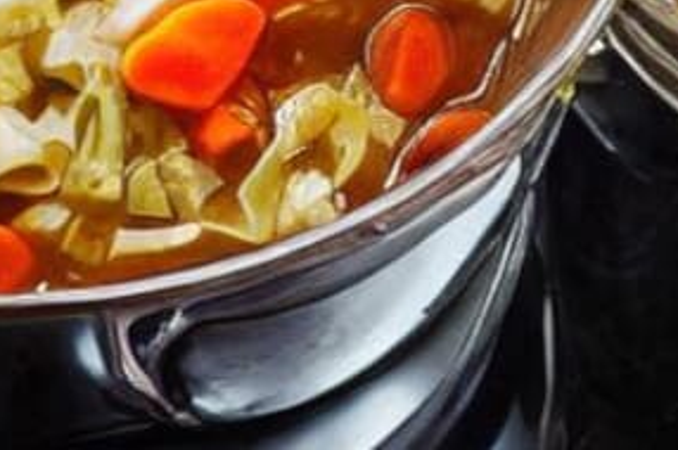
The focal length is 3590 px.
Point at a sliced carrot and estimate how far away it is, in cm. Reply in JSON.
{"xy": [193, 53], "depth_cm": 76.5}
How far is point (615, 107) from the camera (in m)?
0.936
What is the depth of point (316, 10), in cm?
78.5
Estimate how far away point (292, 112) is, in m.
0.762
